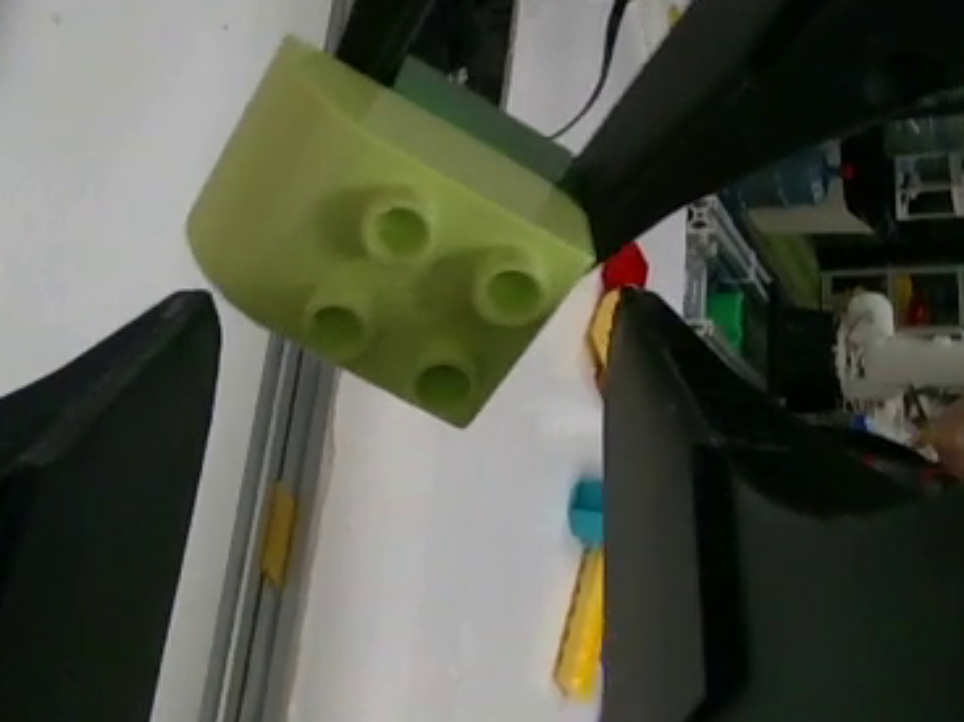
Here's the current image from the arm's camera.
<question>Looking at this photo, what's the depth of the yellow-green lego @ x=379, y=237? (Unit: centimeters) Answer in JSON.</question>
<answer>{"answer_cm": 12.8}</answer>
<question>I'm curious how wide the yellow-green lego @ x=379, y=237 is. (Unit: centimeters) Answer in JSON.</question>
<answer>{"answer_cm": 4.8}</answer>
